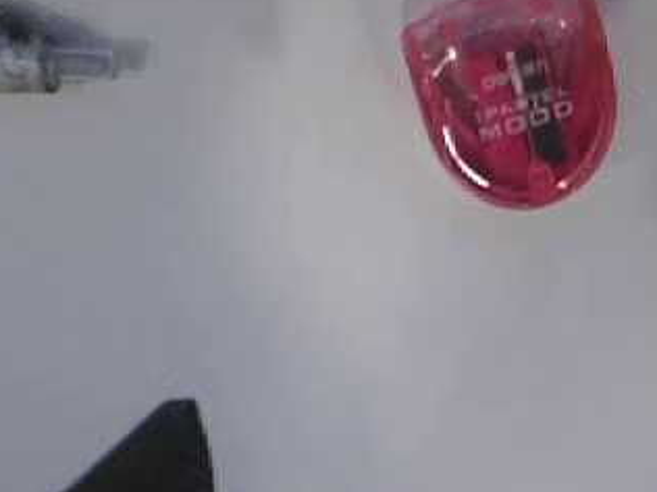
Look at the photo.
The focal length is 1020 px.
Is the separation between the spot at pixel (408, 356) and the camera under 42 cm? Yes or no?
=> Yes.
What's the camera depth reading for the spot at pixel (323, 418) (centimetres)? Round it.
=> 23 cm.
What's the distance to the spot at pixel (134, 210) from the camera position (centimetres)? Round it.
=> 21 cm.
Please verify whether the lens is less than 10 cm from the spot at pixel (441, 449). Yes or no?
=> No.
Need depth of the spot at pixel (435, 412) from the camera. [centimetres] Round it.
=> 23 cm.
Give me the range from the camera to the spot at pixel (223, 102). [centimetres] Round it.
=> 20 cm.
